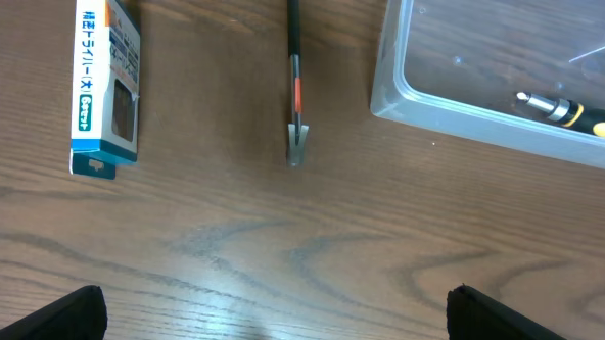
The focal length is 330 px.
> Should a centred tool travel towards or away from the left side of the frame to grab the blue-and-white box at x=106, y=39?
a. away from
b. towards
b
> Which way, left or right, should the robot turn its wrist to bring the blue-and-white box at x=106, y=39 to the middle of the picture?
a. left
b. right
a
